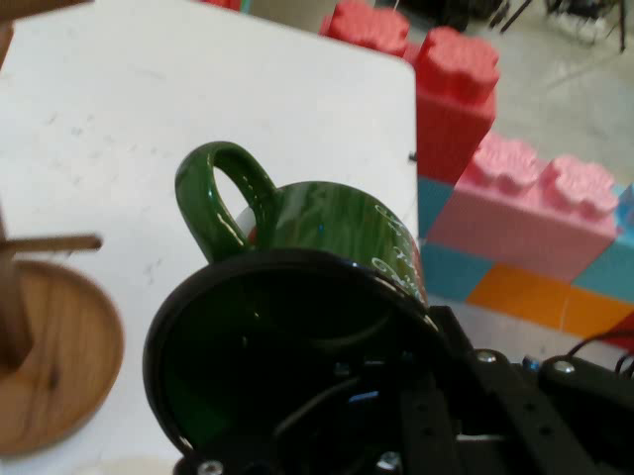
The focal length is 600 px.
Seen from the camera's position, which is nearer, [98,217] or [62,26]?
[98,217]

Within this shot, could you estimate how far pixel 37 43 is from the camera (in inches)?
25.00

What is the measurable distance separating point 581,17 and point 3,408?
2502 mm

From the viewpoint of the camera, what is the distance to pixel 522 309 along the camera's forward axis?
1.31 meters

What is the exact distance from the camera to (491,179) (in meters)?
1.03

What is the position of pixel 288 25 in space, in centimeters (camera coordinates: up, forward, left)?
(65.1, 184.5, 8.8)

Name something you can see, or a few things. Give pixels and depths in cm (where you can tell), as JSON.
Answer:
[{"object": "peg", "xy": [50, 242], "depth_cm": 29.6}, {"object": "green mug", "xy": [317, 298]}]

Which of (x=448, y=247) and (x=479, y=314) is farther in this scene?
(x=479, y=314)

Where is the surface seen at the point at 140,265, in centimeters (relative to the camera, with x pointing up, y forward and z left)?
(-2.4, 49.1, 14.5)

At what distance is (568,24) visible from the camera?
2.40m

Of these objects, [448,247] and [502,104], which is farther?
[502,104]

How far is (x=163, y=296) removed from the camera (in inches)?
18.86

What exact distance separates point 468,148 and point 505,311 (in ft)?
1.64

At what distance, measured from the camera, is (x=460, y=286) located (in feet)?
4.20

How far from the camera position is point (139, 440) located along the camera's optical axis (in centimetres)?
40.2

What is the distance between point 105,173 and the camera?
1.790ft

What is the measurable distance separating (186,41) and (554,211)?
711 millimetres

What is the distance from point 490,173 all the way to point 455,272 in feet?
0.91
